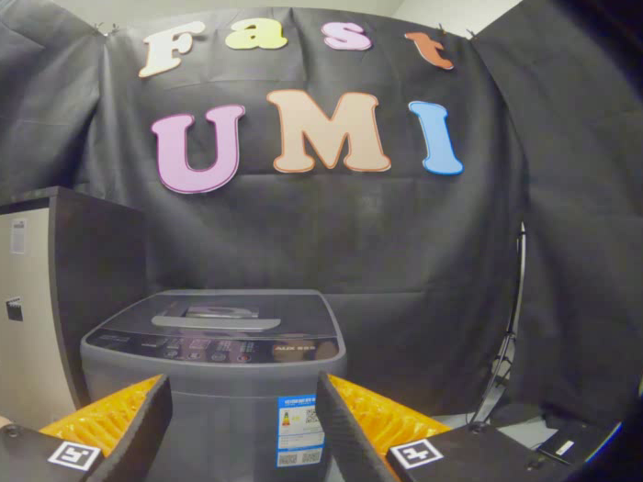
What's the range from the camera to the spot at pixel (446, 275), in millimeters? 851 mm
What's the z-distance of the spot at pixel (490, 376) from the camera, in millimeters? 933 mm
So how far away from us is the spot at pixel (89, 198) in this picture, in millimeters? 359 mm
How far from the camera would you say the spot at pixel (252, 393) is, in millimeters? 304 mm
